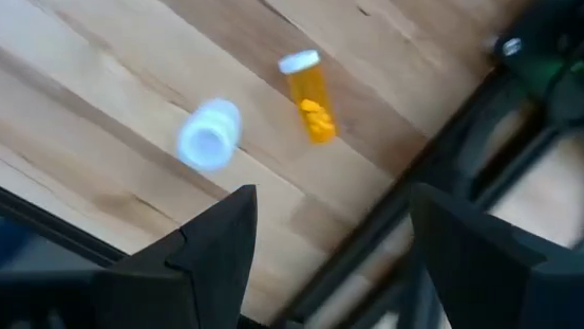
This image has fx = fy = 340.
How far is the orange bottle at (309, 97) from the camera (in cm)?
24.9
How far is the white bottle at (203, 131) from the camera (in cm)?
19.1
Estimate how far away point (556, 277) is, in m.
0.053
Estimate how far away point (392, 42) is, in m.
0.250
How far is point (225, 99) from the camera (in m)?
0.249
